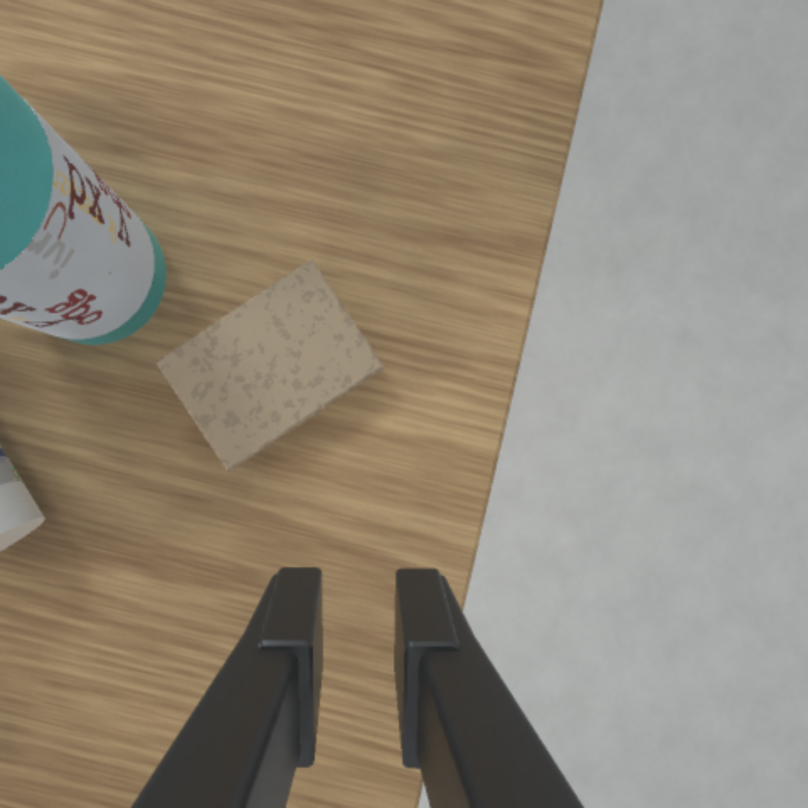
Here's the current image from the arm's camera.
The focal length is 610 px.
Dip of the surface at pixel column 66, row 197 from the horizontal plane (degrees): 90
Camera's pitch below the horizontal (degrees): 84
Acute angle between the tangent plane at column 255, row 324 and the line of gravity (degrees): 90
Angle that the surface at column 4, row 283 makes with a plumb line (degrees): 0
